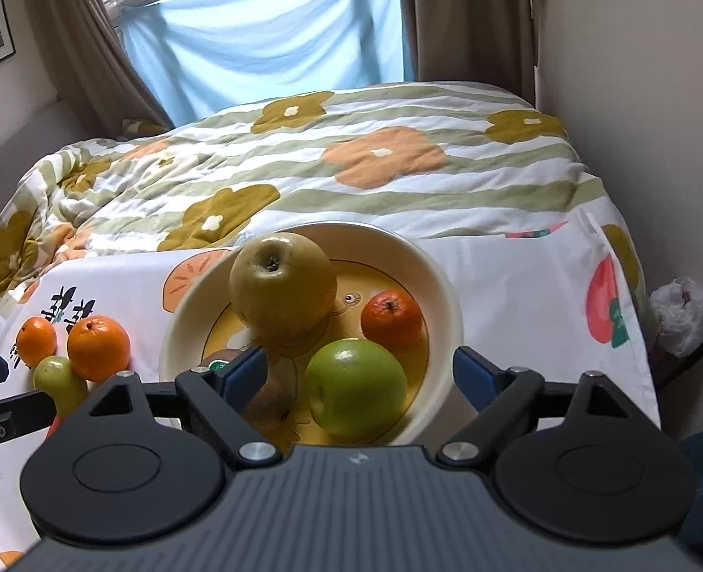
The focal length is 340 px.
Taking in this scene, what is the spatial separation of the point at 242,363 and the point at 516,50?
4.680 feet

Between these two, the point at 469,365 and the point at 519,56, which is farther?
the point at 519,56

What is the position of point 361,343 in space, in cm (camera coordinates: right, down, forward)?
(0.5, 2.9, 17.5)

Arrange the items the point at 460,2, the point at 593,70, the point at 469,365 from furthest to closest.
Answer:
the point at 460,2 → the point at 593,70 → the point at 469,365

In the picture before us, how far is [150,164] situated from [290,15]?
850 mm

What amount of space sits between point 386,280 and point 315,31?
4.612 ft

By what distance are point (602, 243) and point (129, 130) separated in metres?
1.91

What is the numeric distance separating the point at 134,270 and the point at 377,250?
0.28m

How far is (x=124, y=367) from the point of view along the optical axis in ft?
0.79

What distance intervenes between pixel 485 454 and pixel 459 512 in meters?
0.02

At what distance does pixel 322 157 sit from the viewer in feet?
2.58

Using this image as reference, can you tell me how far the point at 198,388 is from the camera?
3.20 inches

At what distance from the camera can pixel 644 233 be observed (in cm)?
60.3

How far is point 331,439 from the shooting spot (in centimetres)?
18.4

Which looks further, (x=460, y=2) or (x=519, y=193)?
(x=460, y=2)

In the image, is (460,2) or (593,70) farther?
(460,2)

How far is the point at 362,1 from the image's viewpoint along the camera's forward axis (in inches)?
41.43

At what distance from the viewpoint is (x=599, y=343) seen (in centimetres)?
18.4

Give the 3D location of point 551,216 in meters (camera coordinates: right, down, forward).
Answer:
(0.353, -0.119, 0.527)

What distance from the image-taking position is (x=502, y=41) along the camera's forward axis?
973mm

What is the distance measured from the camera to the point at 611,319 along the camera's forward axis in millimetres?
175

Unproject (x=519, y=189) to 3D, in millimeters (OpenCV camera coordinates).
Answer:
(320, -181, 584)

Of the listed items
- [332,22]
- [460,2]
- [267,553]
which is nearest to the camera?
[267,553]
